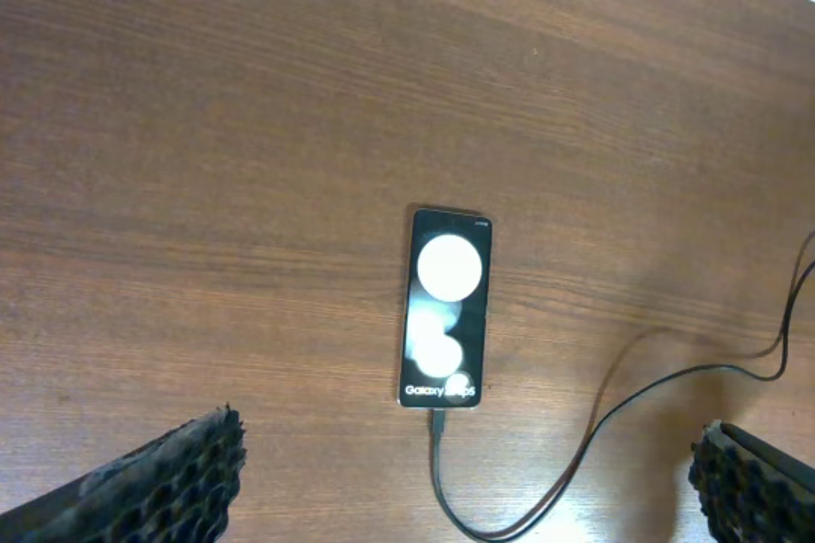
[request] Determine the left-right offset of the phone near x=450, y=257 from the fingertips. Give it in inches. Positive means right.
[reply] -1.0
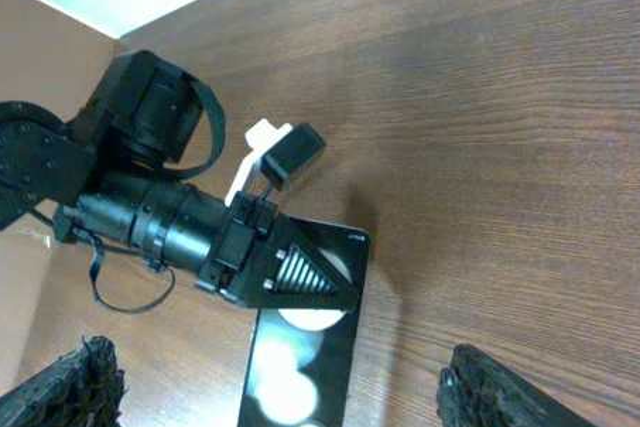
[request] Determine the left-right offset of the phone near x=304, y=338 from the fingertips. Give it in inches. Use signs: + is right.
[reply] +0.5
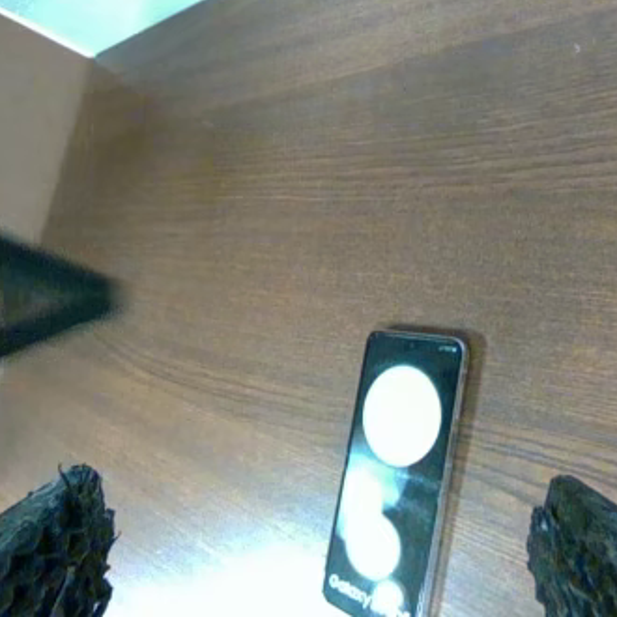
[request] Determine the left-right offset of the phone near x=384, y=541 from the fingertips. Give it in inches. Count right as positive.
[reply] +1.2
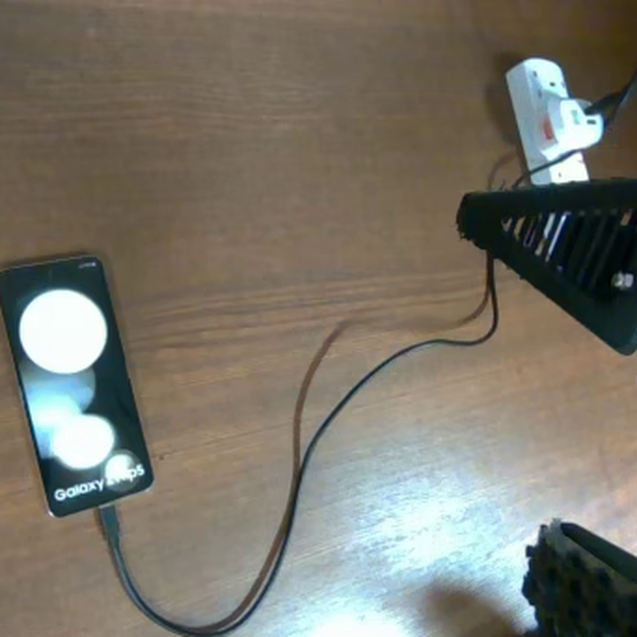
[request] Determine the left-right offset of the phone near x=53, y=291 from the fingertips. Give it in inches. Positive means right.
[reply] -5.5
